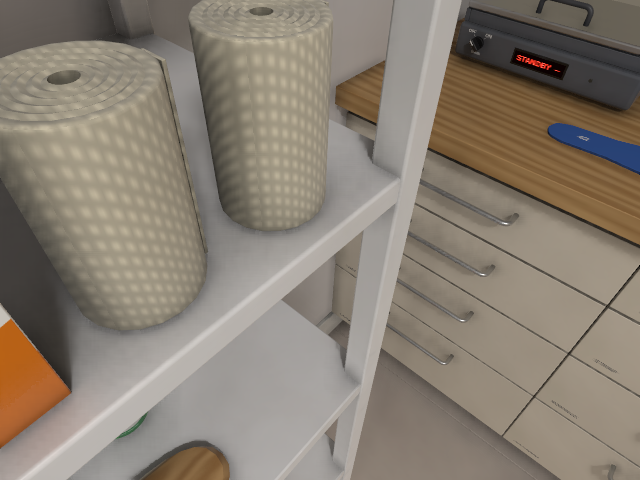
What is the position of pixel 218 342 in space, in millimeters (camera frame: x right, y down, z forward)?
(-55, 56, 246)

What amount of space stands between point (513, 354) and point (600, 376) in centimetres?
17.3

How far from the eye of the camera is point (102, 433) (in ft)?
0.682

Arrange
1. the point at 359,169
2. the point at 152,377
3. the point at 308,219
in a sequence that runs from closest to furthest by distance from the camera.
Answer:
the point at 152,377 < the point at 308,219 < the point at 359,169

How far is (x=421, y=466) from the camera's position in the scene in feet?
4.097

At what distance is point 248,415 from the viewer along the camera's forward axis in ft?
1.729

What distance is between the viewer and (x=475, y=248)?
92.0cm

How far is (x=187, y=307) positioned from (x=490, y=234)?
2.460 feet

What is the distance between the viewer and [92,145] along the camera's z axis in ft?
0.515

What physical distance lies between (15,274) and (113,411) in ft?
0.363

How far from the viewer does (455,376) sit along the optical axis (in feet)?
3.950

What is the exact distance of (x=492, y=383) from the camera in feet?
3.658

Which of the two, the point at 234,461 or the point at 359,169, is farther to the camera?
the point at 234,461

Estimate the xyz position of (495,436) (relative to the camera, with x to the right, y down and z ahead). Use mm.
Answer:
(509, 570, 1312)

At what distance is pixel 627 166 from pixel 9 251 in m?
0.815

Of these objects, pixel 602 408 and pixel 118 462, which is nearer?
pixel 118 462

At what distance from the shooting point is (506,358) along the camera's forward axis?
1.033 meters

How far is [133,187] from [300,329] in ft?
1.505

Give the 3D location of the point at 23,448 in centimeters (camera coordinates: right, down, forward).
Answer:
(-12.6, 8.8, 19.2)

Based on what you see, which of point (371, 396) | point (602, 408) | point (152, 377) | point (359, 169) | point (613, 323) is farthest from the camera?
point (371, 396)

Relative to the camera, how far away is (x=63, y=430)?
0.197 m

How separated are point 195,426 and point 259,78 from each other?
1.426 ft

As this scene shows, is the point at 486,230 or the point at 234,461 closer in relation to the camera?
the point at 234,461
